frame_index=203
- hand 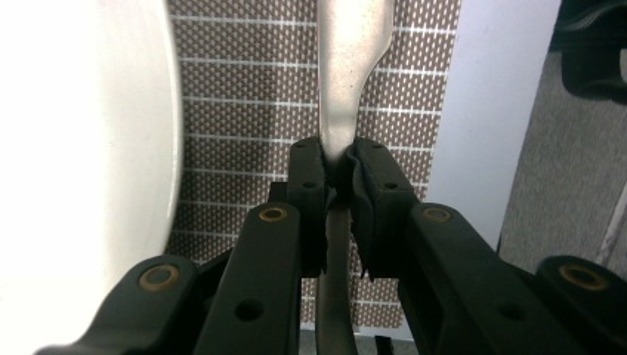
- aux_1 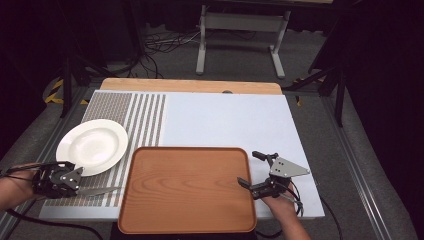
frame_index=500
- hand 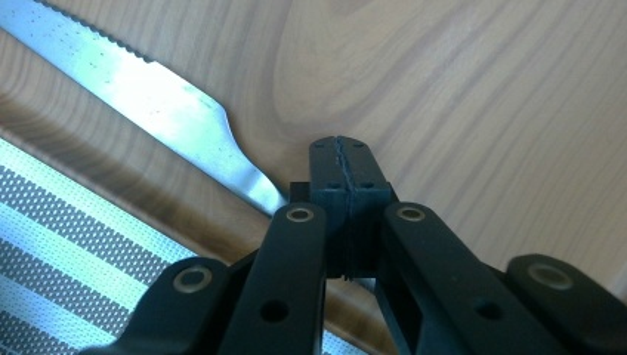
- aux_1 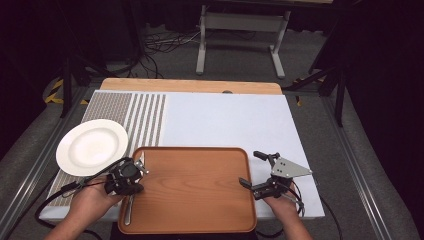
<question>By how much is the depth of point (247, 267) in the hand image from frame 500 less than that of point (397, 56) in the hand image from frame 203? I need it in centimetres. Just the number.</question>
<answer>3.9</answer>
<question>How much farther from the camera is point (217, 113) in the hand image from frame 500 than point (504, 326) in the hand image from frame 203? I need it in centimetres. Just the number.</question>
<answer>6.0</answer>
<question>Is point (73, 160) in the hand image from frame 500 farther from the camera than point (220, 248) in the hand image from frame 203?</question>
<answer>no</answer>
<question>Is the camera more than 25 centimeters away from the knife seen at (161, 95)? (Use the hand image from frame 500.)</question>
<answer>no</answer>
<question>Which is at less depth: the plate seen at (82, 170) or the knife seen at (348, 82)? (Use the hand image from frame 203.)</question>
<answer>knife</answer>
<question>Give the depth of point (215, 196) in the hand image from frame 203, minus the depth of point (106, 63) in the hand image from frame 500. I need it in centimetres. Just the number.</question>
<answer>2.5</answer>
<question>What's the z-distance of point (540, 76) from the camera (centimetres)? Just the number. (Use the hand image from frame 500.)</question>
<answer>11.1</answer>
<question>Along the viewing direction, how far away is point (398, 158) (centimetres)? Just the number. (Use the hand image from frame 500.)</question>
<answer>11.2</answer>
